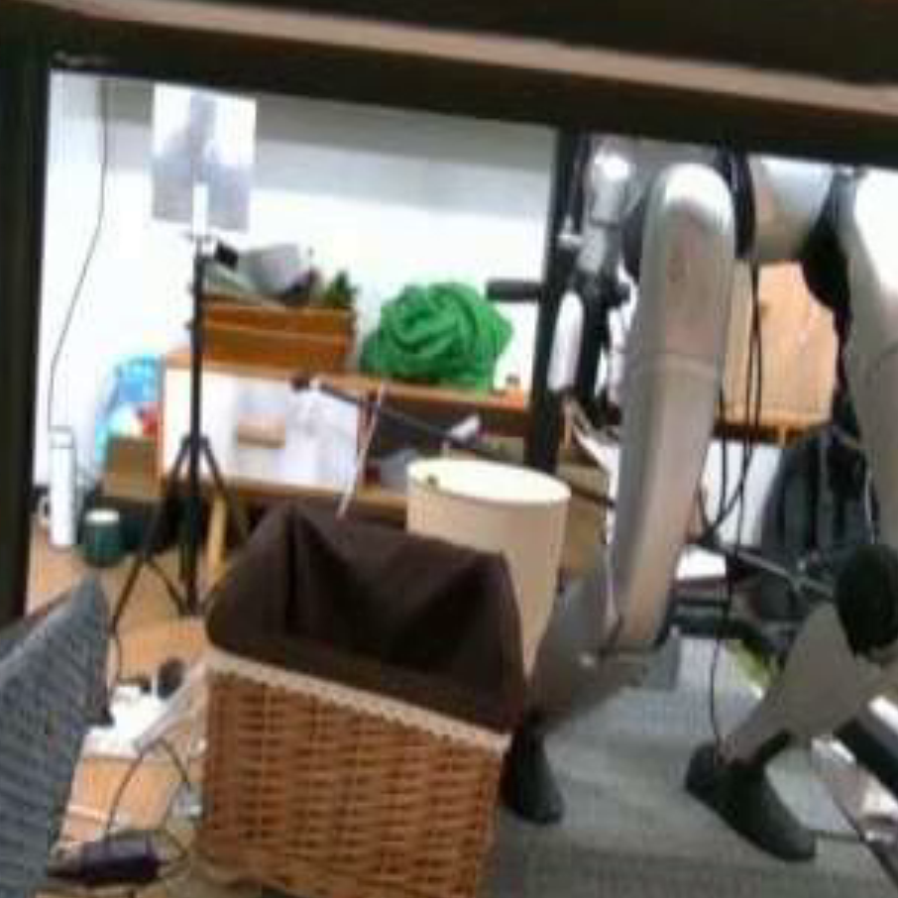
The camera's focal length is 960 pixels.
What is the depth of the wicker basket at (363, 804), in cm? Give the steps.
Actual size ≈ 29.1 cm
Endpoints: (206, 761), (490, 840)
Size in pixels = sqrt((490 - 206)^2 + (840 - 761)^2) = 295 px
Depth = focal length * actual size / size in pixels = 960 * 29.1 / 295 = 94.7 cm
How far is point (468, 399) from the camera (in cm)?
227.9
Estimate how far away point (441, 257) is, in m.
2.537
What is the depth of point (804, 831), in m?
1.230
